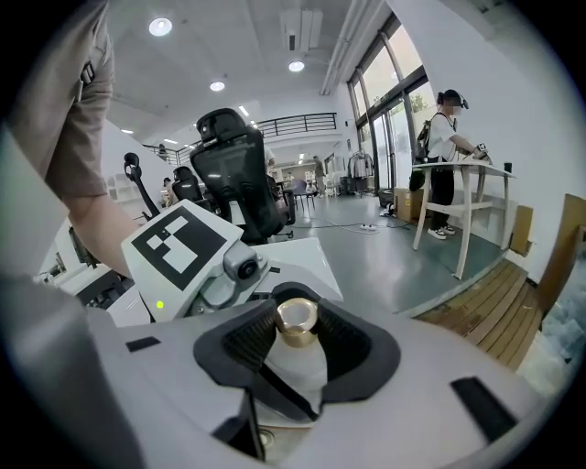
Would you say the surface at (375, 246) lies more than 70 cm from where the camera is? Yep.
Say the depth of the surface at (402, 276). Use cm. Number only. 82.1
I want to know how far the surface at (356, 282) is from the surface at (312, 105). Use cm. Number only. 637.7
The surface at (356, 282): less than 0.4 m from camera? Nope.
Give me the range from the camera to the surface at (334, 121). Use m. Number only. 4.474
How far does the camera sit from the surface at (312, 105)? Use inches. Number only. 169.1
